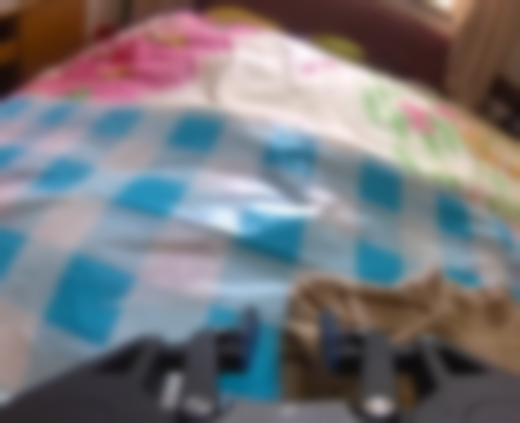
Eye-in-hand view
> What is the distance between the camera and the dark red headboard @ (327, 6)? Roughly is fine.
I'd say 152 cm.
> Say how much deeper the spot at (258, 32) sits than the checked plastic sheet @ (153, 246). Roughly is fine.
My estimate is 62 cm.
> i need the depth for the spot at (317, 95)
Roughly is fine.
55 cm or so.
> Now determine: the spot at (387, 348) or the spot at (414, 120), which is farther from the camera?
Probably the spot at (414, 120).
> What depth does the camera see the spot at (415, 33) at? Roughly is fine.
Approximately 146 cm.
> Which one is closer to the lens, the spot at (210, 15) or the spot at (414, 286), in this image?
The spot at (414, 286) is the nearer one.
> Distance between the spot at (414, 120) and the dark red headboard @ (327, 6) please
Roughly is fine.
Approximately 139 cm.
